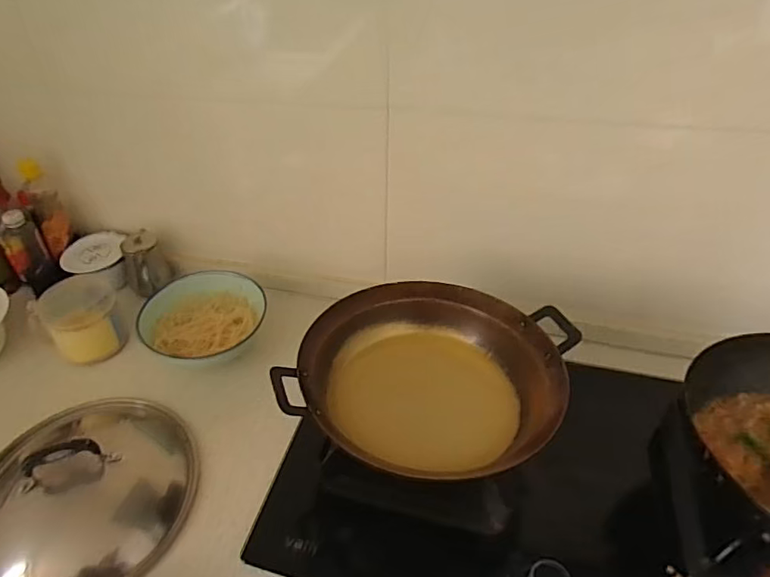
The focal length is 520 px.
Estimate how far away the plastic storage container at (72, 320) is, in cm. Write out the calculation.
Edges: (58, 281), (113, 356)
True size ~ 16.2 cm
Apparent size = sqrt((113 - 58)**2 + (356 - 281)**2) = 93 px
Depth = focal length * true size / apparent size = 520 * 16.2 / 93 = 90.6 cm
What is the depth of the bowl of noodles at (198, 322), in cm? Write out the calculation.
Edges: (136, 318), (264, 318)
True size ~ 22.0 cm
Apparent size = 264 - 136 = 128 px
Depth = focal length * true size / apparent size = 520 * 22.0 / 128 = 89.4 cm
